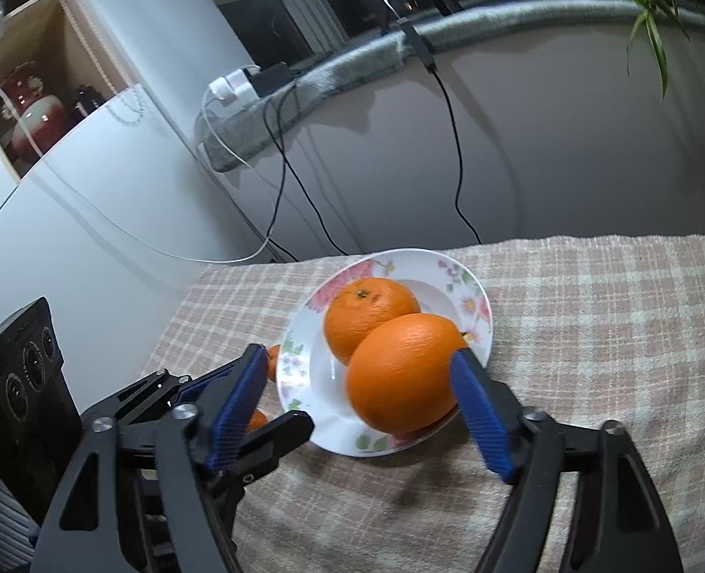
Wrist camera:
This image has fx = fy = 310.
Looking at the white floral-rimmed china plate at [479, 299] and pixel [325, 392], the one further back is pixel [325, 392].
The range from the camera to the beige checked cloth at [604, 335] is 164 mm.
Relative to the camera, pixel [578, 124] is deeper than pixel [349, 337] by 38 mm.
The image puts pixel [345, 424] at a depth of 206 mm.
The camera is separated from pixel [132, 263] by 440 mm.
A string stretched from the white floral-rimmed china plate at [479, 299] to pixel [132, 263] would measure 534 mm.
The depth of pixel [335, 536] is 161 mm.
